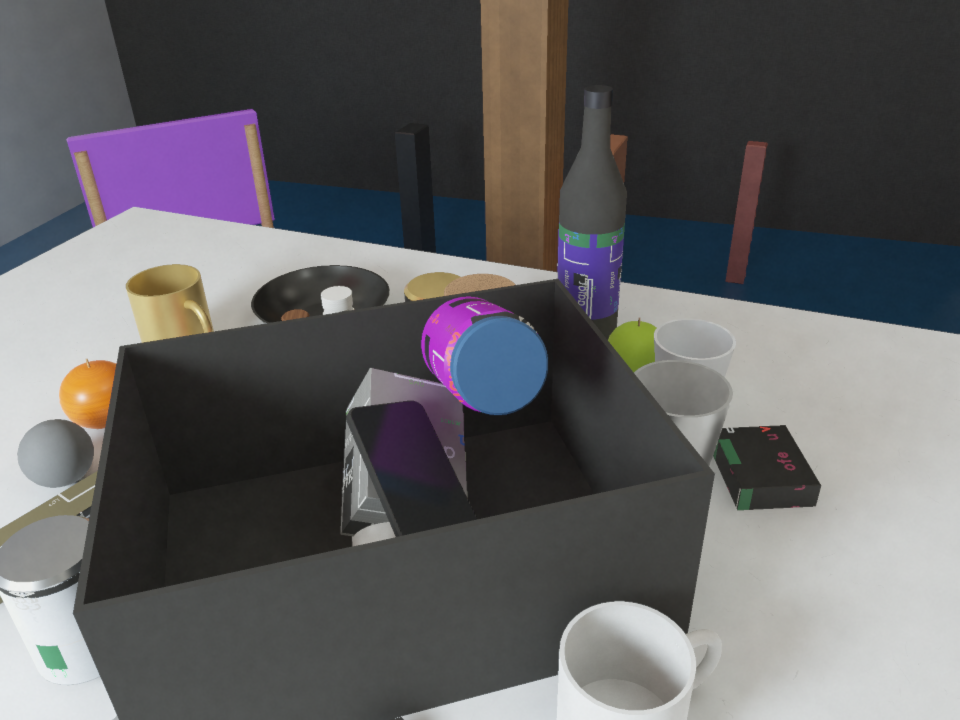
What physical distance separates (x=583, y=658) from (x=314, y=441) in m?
0.350

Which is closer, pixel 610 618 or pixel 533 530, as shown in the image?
pixel 533 530

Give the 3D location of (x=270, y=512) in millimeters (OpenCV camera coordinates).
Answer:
(-196, 143, 767)

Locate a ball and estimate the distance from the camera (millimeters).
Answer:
(55, 453), 771 millimeters

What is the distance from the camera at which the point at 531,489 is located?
785 millimetres

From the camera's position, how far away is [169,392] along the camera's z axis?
734mm

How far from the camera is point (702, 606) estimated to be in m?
0.666

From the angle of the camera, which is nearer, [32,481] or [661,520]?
[661,520]

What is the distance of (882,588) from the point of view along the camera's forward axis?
0.677 metres

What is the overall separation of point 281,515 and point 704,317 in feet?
1.946

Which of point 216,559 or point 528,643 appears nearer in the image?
point 528,643

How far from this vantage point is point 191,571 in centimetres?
70.7

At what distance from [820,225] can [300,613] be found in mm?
3238

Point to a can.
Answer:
(48,595)

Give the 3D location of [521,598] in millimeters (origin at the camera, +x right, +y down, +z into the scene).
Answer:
(28, 162, 558)

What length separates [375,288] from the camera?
43.17 inches

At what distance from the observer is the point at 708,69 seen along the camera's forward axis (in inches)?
122.91

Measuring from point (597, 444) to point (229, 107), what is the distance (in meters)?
3.584

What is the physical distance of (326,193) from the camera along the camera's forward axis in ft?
12.541
